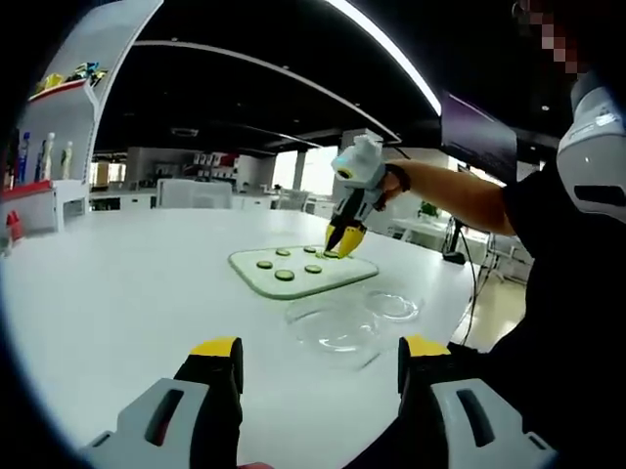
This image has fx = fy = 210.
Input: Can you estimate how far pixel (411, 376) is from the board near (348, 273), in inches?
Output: About 13.1 inches
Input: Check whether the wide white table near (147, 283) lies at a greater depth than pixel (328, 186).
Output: No
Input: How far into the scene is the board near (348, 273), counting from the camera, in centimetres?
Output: About 39.7 centimetres
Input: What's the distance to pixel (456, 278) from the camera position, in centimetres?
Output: About 45.6 centimetres
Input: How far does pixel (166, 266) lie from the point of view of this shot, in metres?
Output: About 0.289 metres
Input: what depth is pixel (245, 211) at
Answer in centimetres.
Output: About 111.2 centimetres
